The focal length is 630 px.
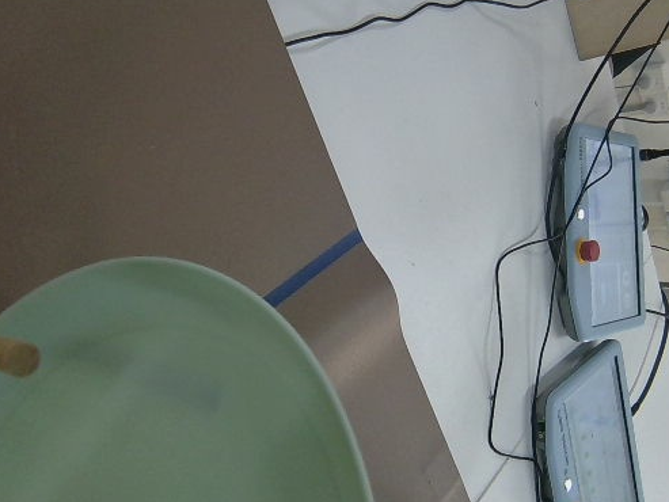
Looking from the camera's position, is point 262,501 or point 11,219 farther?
point 11,219

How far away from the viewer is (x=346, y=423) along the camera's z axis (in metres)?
0.19

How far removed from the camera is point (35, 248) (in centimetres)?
31.9

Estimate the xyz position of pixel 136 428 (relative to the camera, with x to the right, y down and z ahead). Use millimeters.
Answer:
(-66, 59, 212)

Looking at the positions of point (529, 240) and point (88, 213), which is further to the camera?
point (529, 240)

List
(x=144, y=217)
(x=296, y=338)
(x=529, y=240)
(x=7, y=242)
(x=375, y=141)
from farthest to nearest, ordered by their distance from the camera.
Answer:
(x=529, y=240) → (x=375, y=141) → (x=144, y=217) → (x=7, y=242) → (x=296, y=338)

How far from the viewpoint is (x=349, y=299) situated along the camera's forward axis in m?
0.45

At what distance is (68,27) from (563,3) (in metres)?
0.77

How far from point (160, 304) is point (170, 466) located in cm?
5.3

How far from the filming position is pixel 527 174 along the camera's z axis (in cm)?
83.4

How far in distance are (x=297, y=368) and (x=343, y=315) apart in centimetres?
25.3

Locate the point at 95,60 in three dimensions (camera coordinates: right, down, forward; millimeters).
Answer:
(-127, -101, 344)

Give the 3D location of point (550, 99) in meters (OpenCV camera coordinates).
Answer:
(0.301, -0.211, 0.874)

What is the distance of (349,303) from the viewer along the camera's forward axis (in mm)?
451

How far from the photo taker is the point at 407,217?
0.68 metres

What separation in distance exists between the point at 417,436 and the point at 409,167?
0.30 m

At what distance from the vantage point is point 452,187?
73.0cm

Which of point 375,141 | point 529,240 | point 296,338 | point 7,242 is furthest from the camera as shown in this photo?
point 529,240

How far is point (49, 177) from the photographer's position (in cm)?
32.5

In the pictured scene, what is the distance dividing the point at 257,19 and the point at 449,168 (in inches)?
14.36

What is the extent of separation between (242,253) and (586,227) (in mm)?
663

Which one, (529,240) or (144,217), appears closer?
(144,217)

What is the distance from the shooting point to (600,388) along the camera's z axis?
3.046 ft
